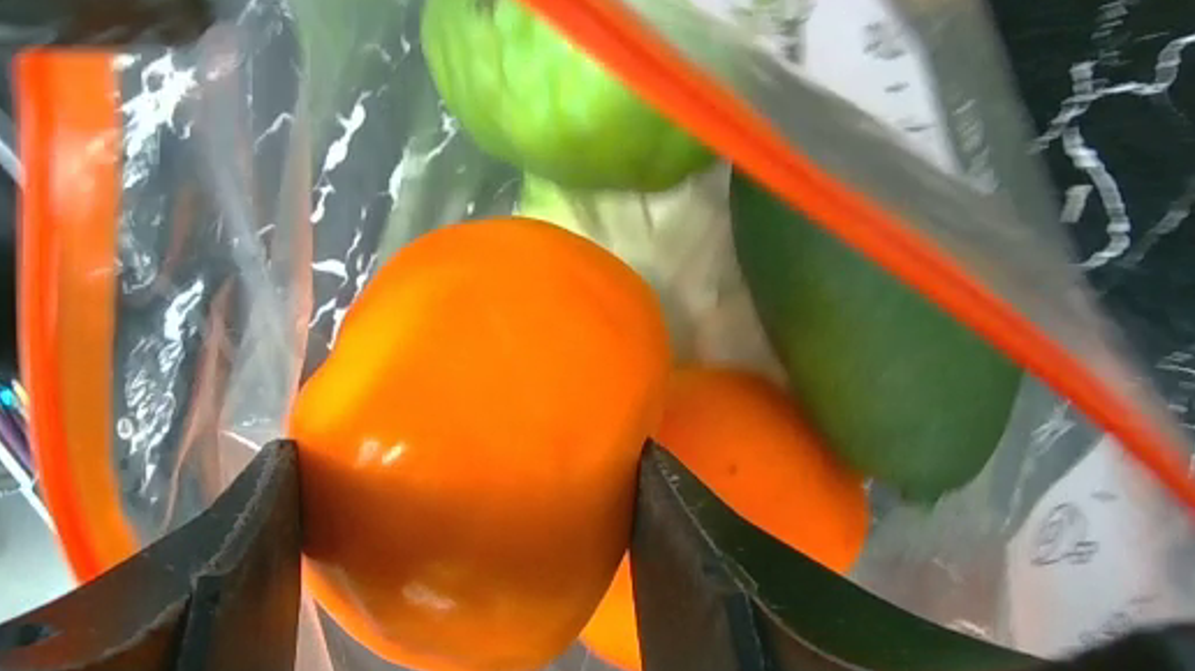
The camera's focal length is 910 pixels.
the orange fruit at [478, 415] grip opening (mm)	53
nearest to cam (the bag at [225, 183]|the orange fruit at [478, 415])	orange fruit
